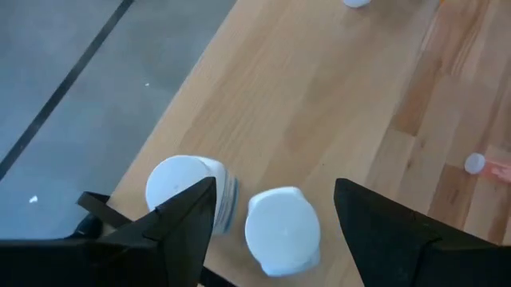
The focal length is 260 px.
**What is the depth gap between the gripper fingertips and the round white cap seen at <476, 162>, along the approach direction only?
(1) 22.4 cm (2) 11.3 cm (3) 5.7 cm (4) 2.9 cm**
(1)

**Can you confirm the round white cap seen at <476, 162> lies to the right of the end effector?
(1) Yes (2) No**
(1)

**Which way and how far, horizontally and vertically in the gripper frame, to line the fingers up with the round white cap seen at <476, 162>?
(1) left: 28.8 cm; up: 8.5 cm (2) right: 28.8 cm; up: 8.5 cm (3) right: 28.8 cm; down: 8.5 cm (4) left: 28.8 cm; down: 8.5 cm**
(3)

